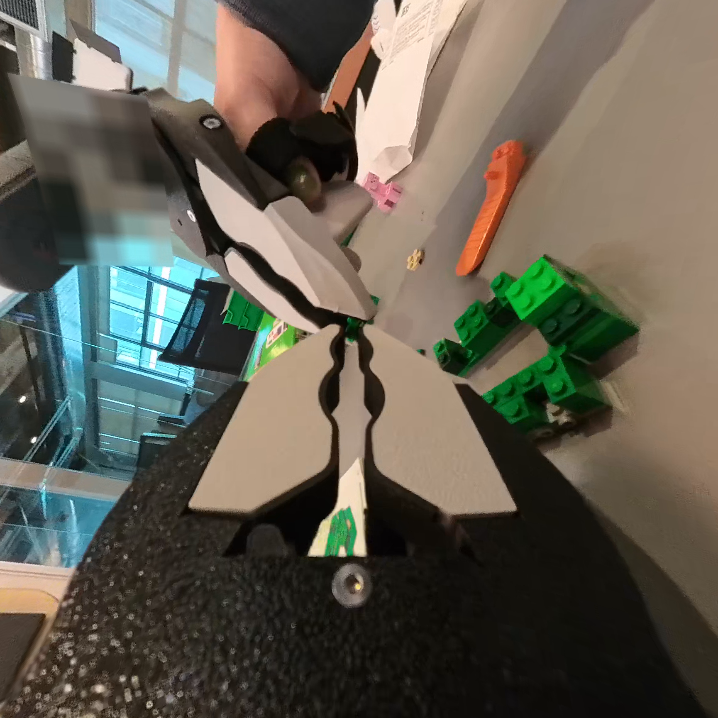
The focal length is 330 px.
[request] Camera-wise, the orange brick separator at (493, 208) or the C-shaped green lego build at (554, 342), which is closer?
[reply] The C-shaped green lego build.
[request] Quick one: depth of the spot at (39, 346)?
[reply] 4058 mm.
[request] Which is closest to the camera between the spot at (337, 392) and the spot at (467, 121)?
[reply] The spot at (337, 392).
